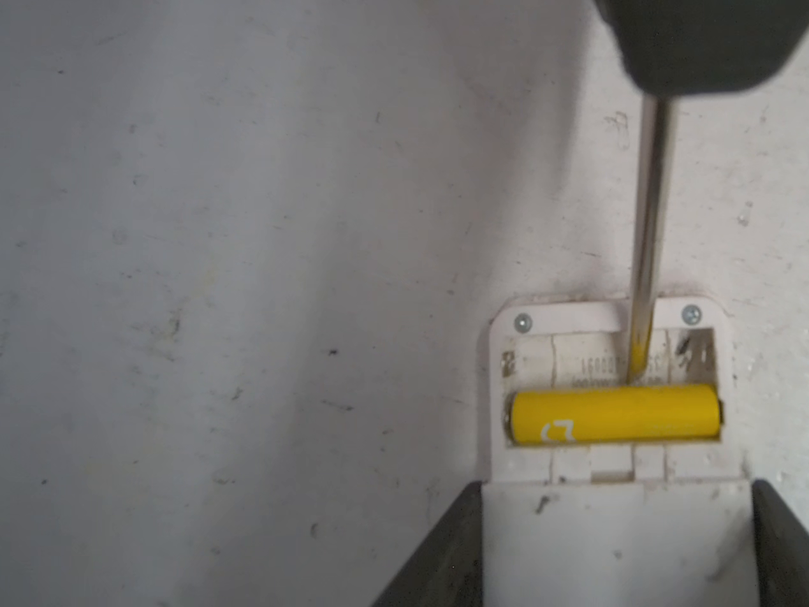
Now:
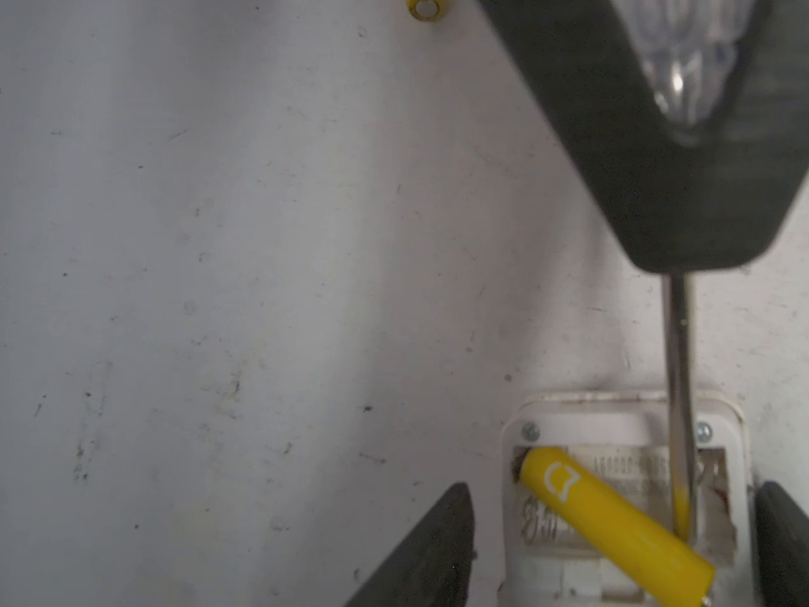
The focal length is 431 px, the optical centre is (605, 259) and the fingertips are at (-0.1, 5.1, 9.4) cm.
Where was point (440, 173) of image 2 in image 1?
[425, 102]
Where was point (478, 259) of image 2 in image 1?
[465, 197]
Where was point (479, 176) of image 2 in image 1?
[469, 109]
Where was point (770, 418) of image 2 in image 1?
[760, 367]
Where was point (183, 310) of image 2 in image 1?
[111, 238]
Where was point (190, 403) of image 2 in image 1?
[118, 343]
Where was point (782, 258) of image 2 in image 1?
[780, 211]
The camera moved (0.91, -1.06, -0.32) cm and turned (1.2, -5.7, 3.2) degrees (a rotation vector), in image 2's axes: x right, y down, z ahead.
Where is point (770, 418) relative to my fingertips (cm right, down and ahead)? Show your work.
In image 1: (760, 367)
Lens distortion: small
Without the rotation = (760, 367) rotated by (-1.2, 5.7, -3.2) degrees = (818, 371)
Shift in x = 818 − 770 = 48 px
Pixels from centre = 818 − 605 = 213 px
Depth = (focal length × move right − pixels from centre × move ahead) / shift = (431 × 0.91 − 213 × (-0.32)) / 48 = (392.21 − (-68.16)) / 48 = 460.37 / 48 = 9.6 cm
Right of the camera ≈ 3.6 cm
Down from the camera ≈ 3.3 cm
Offset = (right, down, depth) − fingertips = (3.6, 3.3, 9.6) − (-0.1, 5.1, 9.4) = (3.7, -1.8, 0.2) cm
Between the fingers? maybe
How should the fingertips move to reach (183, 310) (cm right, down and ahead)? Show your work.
In image 1: (111, 238)
Lens distortion: small, but non-square pixels can throw off triangulation
Depth ≈ 13.8 cm
Right of the camera ≈ -13.7 cm
Down from the camera ≈ 1.5 cm
Offset = (right, down, depth) − fingertips = (-13.7, 1.5, 13.8) − (-0.1, 5.1, 9.4) = (-13.6, -3.6, 4.4) cm
Between the fingers? no
